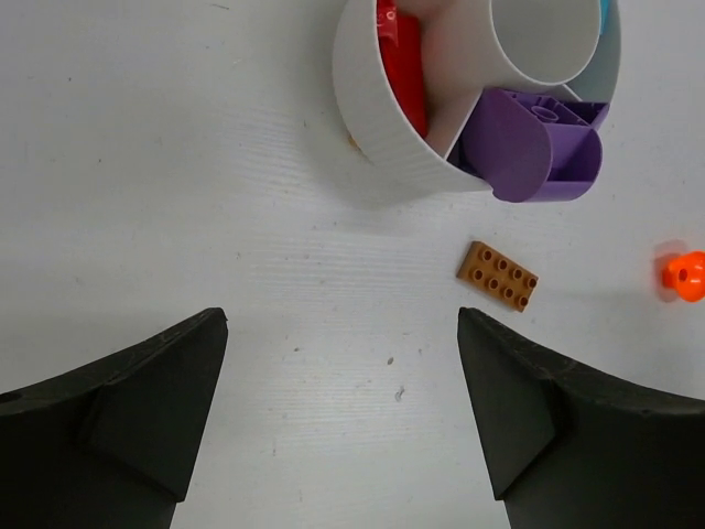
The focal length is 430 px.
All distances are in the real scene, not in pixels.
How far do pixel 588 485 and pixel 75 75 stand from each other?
287mm

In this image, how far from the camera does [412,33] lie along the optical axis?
9.01 inches

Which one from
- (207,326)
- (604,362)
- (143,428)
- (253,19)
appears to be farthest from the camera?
(604,362)

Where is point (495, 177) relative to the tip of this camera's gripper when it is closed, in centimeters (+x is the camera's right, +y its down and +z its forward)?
(7.2, -6.0, 5.4)

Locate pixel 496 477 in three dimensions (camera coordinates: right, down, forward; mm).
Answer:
(37, 54, 111)

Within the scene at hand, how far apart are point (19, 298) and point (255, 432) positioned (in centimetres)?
15.9

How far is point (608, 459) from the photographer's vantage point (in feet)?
0.202

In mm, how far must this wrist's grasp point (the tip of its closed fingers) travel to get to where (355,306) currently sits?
151

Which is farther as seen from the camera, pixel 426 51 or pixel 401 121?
pixel 426 51

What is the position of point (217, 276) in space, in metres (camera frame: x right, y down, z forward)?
(-0.086, 0.003, 0.268)

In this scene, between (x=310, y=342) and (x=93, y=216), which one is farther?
(x=310, y=342)

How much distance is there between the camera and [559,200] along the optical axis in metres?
0.197

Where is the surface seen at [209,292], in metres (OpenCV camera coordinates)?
(-0.091, 0.014, 0.267)

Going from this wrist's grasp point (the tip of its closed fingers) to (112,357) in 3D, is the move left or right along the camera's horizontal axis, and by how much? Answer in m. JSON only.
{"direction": "left", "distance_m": 0.051}

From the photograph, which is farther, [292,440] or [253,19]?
[292,440]

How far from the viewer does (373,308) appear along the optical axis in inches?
12.02

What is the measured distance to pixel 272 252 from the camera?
0.910ft

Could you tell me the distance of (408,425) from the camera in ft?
1.068

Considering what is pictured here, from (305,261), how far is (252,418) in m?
0.110

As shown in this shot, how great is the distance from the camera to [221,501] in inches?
11.20

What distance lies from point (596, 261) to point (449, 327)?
152 mm

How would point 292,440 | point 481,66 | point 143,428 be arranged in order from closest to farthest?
point 143,428, point 481,66, point 292,440

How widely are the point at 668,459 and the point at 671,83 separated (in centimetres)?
44.5

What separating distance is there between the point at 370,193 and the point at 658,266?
11.51 inches

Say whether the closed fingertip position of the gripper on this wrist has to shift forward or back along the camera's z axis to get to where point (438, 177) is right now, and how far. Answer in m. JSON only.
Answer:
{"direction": "forward", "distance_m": 0.076}

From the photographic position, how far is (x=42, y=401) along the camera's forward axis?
72 mm

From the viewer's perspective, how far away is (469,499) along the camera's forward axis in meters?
0.353
